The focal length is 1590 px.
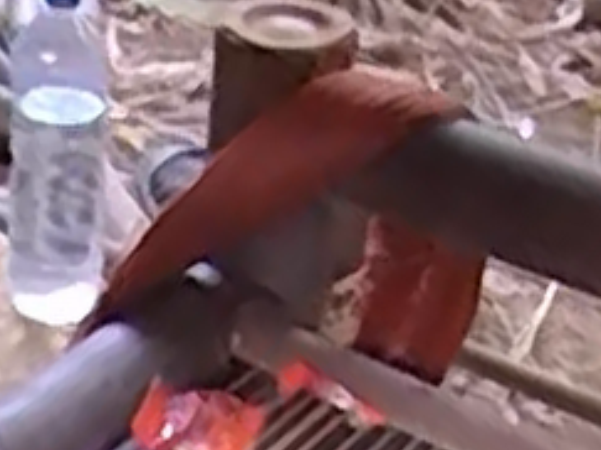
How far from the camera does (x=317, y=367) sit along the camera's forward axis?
824 millimetres

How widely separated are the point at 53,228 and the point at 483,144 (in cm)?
60.0

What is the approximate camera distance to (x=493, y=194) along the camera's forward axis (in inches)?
31.61

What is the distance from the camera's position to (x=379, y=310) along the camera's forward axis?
95.8cm

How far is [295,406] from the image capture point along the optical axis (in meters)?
0.798

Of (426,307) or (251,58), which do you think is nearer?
(251,58)

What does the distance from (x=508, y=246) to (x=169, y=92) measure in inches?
64.42

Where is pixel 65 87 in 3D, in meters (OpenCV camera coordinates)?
(-0.198, -0.116, 1.330)

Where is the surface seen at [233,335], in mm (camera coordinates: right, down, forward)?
(-35, 58, 834)

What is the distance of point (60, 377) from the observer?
77.6 centimetres

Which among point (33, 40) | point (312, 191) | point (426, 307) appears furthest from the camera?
point (33, 40)

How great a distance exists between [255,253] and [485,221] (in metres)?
0.126

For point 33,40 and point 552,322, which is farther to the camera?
point 552,322

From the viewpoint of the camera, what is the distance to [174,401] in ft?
2.544

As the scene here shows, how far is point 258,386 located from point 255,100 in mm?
147

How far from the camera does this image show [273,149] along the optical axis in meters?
0.818

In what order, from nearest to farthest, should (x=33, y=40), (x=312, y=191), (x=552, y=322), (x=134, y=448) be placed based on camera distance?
(x=134, y=448) < (x=312, y=191) < (x=33, y=40) < (x=552, y=322)

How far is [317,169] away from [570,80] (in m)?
1.874

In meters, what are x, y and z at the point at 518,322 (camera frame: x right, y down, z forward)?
(0.267, 0.120, 2.002)

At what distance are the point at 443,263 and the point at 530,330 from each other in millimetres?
1107

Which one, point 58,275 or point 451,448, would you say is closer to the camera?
point 451,448

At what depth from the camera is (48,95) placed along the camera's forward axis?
1.337 meters

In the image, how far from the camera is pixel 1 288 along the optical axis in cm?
145.3
